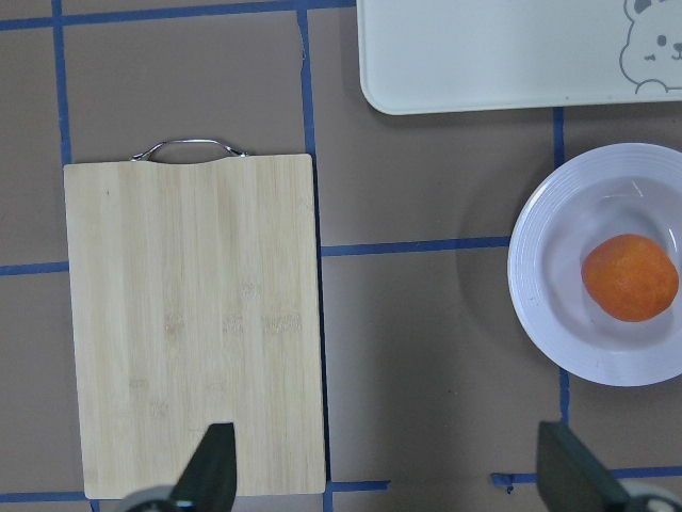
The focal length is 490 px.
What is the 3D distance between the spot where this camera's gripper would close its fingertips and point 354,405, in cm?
34.6

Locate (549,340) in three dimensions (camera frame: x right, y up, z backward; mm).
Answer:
(188, -79, -456)

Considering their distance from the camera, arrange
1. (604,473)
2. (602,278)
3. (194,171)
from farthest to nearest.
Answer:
(194,171)
(602,278)
(604,473)

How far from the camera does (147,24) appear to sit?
0.48 meters

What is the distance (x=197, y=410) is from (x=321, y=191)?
24.5 centimetres

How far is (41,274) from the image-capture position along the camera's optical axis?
19.27 inches

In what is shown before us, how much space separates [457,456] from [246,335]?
0.24m

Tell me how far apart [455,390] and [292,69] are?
13.92 inches

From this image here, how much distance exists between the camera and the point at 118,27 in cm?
47.7

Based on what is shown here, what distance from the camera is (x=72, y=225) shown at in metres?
0.47

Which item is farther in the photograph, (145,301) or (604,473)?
(145,301)

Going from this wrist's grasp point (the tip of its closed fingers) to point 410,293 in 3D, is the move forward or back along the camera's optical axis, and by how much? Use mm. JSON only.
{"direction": "forward", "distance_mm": 327}

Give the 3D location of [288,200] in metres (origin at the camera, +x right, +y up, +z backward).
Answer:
(-0.055, 0.052, -0.470)

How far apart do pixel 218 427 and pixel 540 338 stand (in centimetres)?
38.1

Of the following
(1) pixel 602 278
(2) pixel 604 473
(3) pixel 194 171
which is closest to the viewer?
(2) pixel 604 473

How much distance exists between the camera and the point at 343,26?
1.553ft

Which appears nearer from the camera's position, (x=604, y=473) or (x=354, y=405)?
(x=604, y=473)

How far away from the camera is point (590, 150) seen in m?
0.45

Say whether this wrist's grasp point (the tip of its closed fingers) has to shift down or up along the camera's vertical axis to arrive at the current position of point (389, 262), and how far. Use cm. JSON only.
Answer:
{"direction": "up", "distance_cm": 5.1}

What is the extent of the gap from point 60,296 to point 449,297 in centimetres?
38.7

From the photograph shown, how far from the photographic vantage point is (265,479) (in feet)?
1.58

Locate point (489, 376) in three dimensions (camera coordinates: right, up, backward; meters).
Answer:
(0.143, -0.120, -0.490)

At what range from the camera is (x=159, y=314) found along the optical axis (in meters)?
0.48

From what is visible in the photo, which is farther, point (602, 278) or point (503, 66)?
point (503, 66)

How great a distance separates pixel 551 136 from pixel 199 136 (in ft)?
1.12

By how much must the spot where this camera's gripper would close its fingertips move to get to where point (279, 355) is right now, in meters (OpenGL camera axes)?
(-0.076, -0.039, -0.317)

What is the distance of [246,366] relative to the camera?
1.568 ft
